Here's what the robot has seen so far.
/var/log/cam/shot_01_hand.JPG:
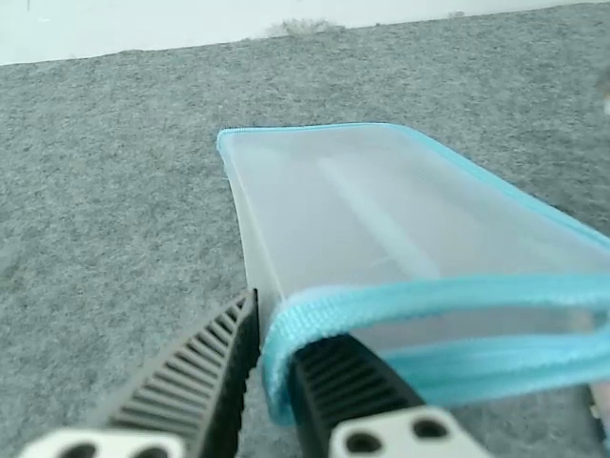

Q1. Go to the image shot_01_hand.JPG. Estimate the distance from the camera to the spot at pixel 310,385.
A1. about 9.3 centimeters

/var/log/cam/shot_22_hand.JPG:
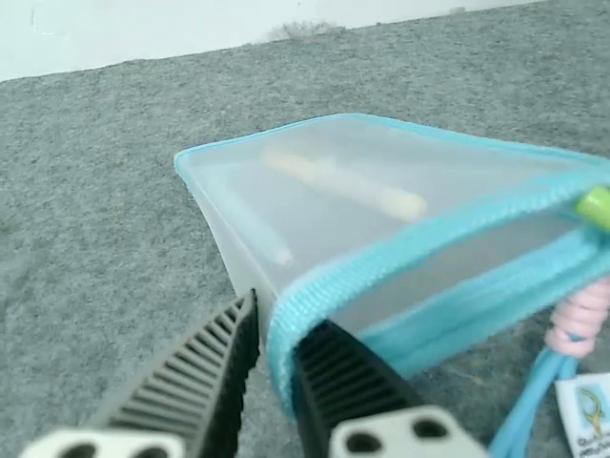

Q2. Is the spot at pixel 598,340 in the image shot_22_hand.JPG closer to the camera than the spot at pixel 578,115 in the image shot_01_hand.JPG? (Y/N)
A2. Y

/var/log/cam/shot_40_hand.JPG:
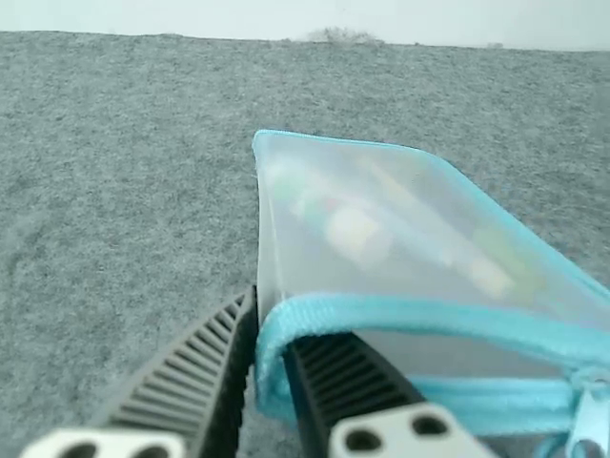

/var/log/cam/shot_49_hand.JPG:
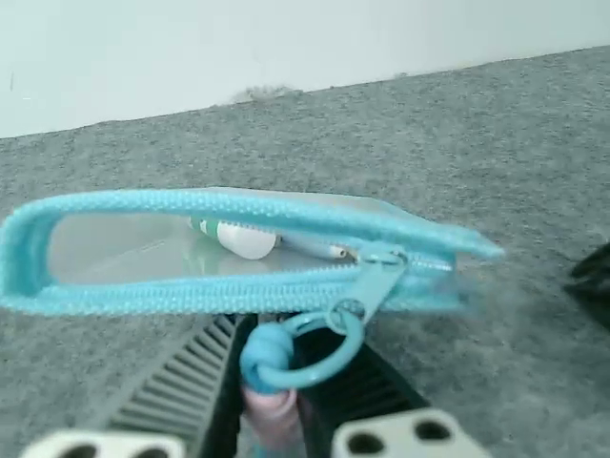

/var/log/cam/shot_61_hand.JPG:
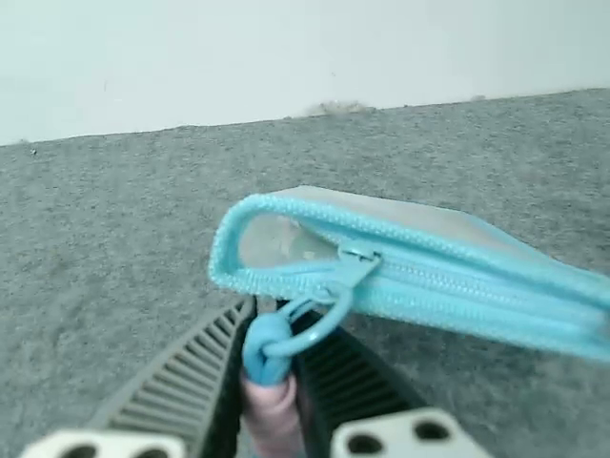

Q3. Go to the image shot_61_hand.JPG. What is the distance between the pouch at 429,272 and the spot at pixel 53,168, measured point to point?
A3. about 39.4 centimeters

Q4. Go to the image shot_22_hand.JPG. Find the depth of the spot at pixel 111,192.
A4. about 28.5 centimeters

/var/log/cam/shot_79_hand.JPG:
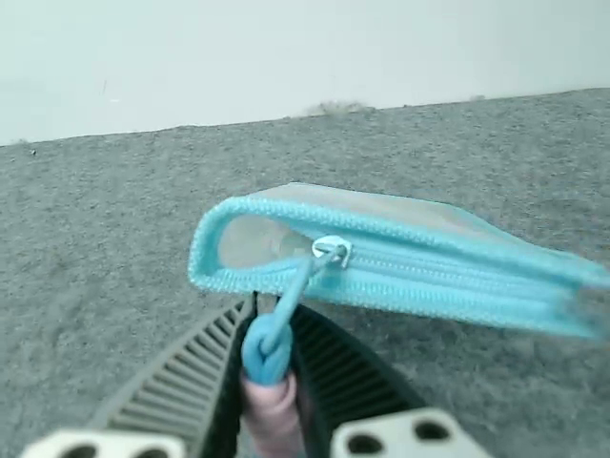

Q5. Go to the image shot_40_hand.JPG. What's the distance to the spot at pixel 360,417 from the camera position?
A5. about 8.0 centimeters

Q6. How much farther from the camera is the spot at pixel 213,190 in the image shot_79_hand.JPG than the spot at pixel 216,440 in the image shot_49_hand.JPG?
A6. 27.8 centimeters

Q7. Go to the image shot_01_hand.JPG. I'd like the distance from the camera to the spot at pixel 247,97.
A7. about 34.0 centimeters

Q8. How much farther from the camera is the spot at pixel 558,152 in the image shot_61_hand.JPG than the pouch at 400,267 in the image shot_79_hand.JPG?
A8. 25.0 centimeters

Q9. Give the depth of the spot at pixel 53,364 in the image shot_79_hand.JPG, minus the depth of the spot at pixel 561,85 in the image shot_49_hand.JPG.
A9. -18.5 centimeters

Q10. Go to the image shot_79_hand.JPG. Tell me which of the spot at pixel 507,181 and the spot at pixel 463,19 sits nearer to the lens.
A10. the spot at pixel 507,181

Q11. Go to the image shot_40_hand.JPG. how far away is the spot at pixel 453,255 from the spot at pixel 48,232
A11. about 22.0 centimeters

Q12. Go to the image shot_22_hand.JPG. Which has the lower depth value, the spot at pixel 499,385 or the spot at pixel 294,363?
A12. the spot at pixel 294,363

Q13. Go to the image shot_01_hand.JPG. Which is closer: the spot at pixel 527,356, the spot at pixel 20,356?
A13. the spot at pixel 527,356

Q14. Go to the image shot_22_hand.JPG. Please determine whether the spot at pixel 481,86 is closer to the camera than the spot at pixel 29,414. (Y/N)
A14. N

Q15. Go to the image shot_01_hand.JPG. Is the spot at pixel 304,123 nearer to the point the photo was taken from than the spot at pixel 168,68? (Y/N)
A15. Y

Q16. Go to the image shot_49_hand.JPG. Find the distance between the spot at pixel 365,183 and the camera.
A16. about 33.0 centimeters

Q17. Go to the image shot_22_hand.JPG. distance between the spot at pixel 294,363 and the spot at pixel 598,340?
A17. about 16.6 centimeters

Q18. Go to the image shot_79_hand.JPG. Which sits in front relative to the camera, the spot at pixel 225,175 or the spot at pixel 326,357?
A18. the spot at pixel 326,357

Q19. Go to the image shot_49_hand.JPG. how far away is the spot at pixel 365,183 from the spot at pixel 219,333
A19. about 24.2 centimeters

